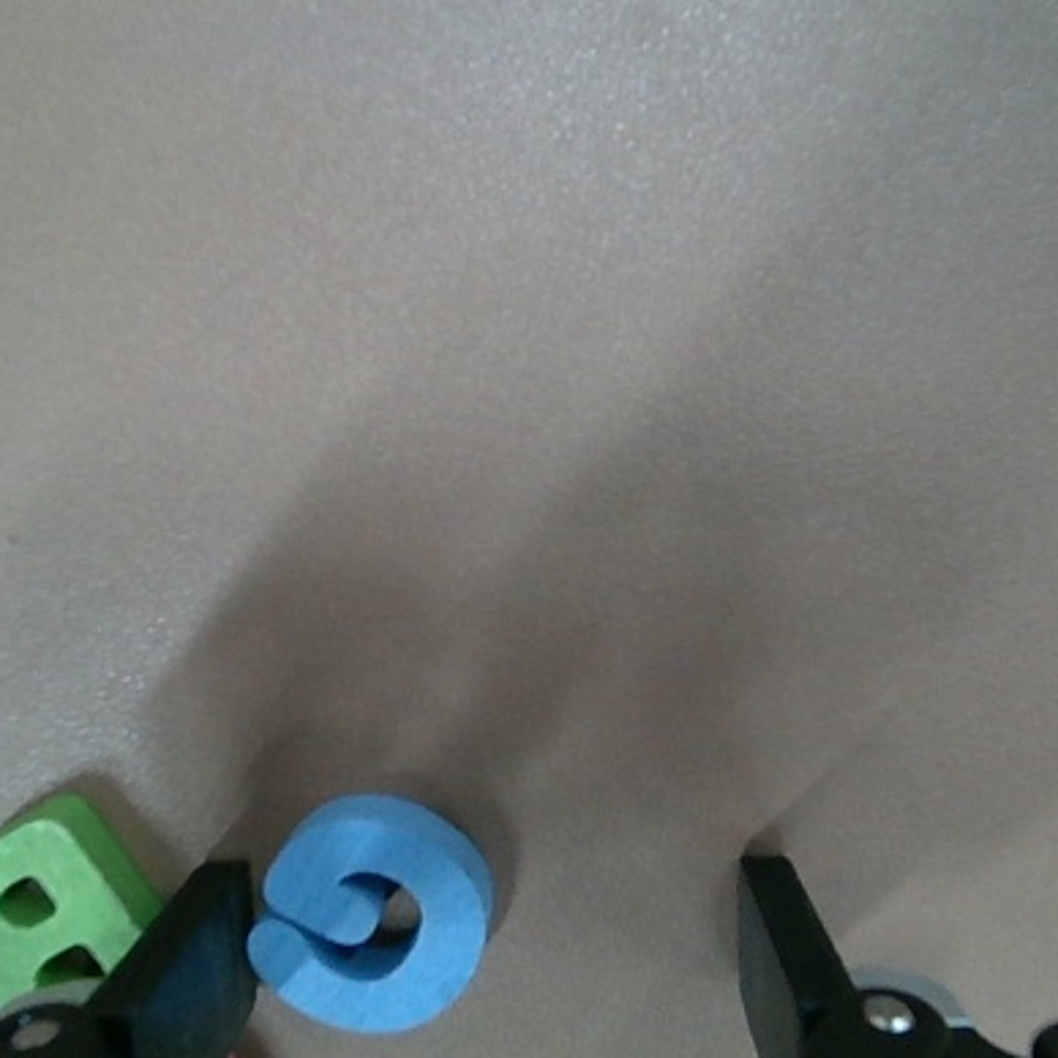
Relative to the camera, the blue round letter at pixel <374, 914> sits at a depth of 14.2 cm.
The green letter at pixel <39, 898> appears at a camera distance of 14.5 cm.
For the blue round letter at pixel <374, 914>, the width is 3.0 cm.
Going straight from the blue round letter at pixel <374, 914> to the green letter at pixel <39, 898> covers 4.8 cm.
